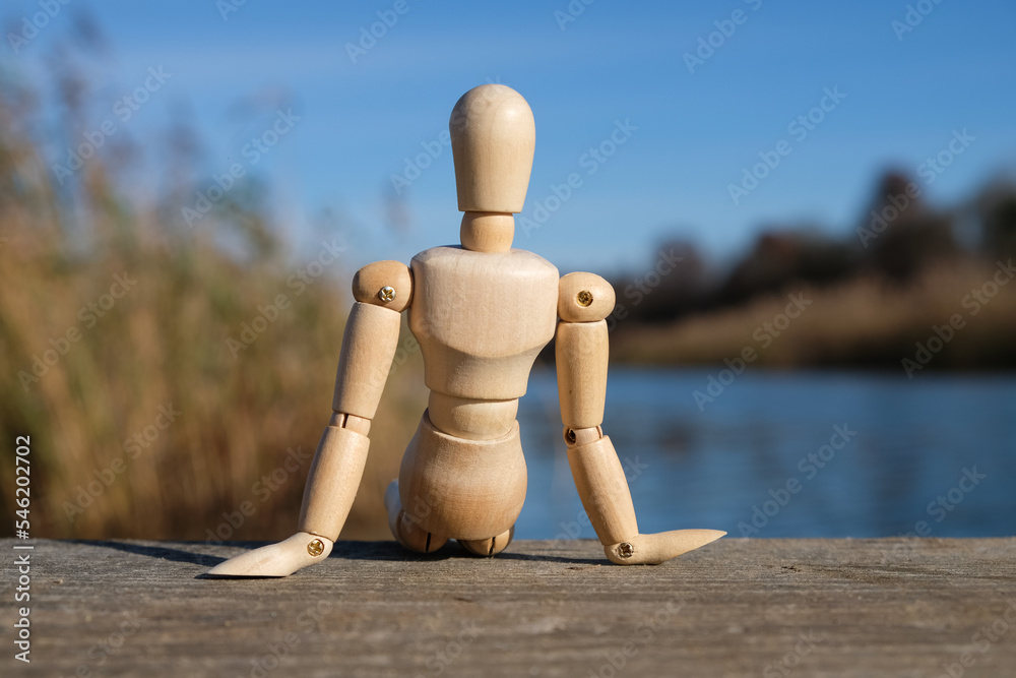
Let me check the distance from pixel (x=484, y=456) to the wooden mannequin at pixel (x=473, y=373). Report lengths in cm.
Approximately 2.1 centimetres.

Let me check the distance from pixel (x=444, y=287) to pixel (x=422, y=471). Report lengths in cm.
Approximately 4.5 centimetres.

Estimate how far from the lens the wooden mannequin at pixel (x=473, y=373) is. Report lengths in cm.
Approximately 27.8 centimetres.

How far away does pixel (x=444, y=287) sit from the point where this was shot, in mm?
Approximately 275 millimetres.

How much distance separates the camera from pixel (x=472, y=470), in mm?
Approximately 284 millimetres.

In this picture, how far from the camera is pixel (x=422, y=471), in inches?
Approximately 11.3 inches.

